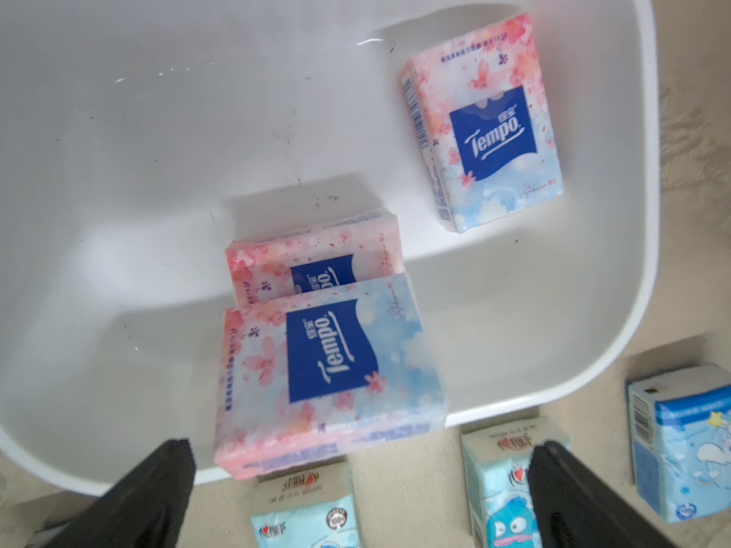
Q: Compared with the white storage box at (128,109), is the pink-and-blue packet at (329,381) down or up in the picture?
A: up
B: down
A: B
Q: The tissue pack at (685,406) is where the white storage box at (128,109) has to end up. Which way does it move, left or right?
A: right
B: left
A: A
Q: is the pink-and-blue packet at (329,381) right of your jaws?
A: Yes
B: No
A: B
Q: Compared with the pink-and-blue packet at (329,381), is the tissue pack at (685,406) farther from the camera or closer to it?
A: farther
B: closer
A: A
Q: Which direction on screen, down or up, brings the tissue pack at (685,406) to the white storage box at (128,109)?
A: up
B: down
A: A
